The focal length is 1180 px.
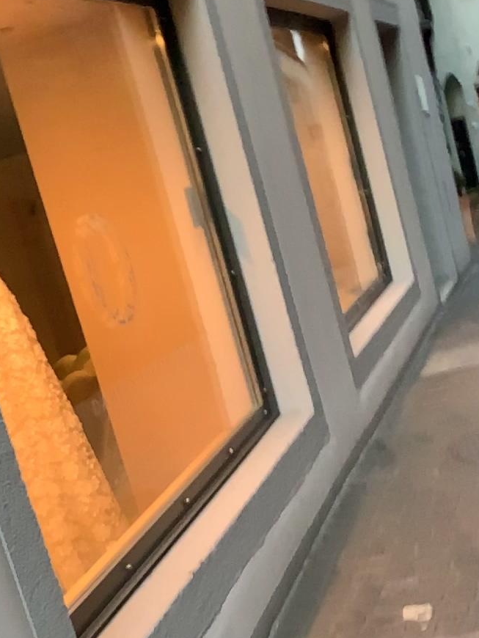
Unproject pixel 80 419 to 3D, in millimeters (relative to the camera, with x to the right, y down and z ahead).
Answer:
(-582, 366, 4254)

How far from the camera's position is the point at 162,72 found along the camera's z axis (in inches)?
177

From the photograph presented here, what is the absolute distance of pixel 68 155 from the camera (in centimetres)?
456

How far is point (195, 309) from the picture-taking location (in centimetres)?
455

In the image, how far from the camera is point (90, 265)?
15.0 feet

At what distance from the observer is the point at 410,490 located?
13.9 ft

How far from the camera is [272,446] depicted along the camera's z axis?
4.03 m

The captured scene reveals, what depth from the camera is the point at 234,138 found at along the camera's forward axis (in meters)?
4.55

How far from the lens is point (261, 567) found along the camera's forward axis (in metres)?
3.49

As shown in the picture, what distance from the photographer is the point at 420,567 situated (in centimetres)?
354
